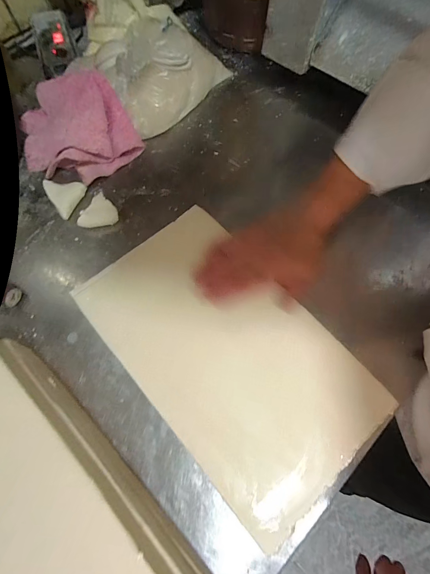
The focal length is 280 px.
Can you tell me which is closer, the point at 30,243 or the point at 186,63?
the point at 30,243

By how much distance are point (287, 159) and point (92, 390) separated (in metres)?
0.400

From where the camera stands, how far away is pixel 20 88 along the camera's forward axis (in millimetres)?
449

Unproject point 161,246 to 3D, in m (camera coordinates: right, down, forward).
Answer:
(-0.065, -0.050, 0.348)

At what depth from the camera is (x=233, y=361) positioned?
1.034ft

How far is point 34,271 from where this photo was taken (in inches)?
14.09

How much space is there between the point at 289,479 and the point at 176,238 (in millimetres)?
282

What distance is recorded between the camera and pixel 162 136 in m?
0.426

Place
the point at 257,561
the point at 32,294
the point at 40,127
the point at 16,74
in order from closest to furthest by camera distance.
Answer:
the point at 257,561 → the point at 32,294 → the point at 40,127 → the point at 16,74

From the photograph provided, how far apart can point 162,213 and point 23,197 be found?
0.625 feet

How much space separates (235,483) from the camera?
0.880ft

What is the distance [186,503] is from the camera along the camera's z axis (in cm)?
28.3

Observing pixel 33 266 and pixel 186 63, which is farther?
pixel 186 63

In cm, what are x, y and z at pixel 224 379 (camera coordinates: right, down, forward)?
(1.1, 10.1, 30.9)

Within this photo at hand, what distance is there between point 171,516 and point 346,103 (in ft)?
1.908

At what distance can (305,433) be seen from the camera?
28.5 centimetres

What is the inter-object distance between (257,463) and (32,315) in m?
0.299

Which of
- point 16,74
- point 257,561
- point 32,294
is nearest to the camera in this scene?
point 257,561

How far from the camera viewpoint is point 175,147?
1.386 feet

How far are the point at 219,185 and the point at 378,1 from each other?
32.6cm

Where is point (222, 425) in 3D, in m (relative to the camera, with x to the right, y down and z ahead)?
(0.008, 0.141, 0.289)

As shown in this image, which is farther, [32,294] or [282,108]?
[282,108]

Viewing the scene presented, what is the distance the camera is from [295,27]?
40.6 centimetres
